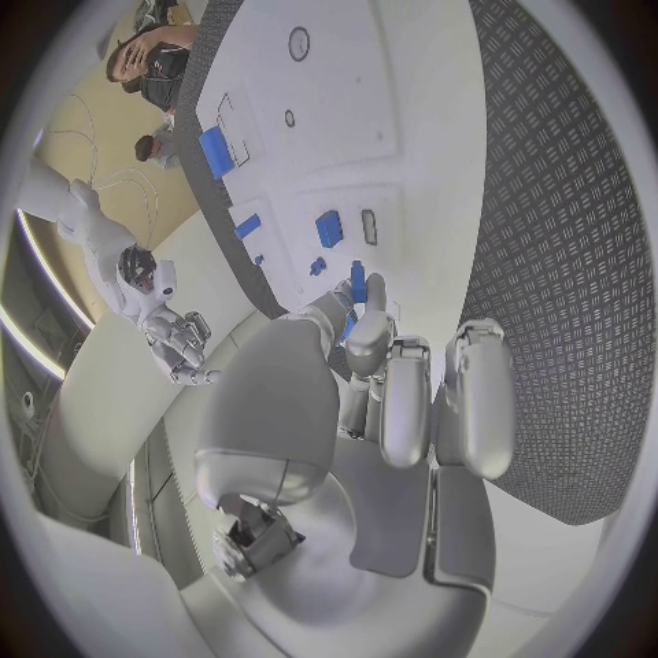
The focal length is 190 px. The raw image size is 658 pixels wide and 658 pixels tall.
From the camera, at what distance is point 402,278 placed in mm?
148

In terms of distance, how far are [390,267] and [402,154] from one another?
7.3 cm

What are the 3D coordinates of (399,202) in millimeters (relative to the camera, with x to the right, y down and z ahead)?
(45, -68, 110)

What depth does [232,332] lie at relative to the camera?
135.1cm

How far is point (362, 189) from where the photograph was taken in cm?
12.0

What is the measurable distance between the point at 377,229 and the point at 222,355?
1398mm

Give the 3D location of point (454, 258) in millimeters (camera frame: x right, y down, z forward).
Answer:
(82, -38, 107)

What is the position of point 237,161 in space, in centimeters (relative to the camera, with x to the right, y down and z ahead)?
(-11.2, -16.0, 17.1)

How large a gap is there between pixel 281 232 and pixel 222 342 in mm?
1359

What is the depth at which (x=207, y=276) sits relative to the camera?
3.671 ft

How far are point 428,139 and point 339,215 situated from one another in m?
0.088

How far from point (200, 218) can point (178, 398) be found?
1.076m

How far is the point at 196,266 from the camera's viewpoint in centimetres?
108.8

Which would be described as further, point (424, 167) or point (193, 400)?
point (193, 400)

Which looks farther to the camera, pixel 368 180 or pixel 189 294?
pixel 189 294

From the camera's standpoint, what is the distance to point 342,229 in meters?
0.156

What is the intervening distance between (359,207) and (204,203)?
520 mm

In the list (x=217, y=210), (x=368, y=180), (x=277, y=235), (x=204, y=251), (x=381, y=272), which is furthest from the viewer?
(x=204, y=251)

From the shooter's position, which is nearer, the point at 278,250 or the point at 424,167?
the point at 424,167

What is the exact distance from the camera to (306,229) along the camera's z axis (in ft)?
0.635

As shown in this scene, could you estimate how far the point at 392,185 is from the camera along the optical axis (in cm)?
10.6

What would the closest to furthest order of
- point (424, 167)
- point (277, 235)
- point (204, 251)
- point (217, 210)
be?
point (424, 167) < point (277, 235) < point (217, 210) < point (204, 251)

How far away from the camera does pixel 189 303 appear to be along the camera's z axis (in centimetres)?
111.1
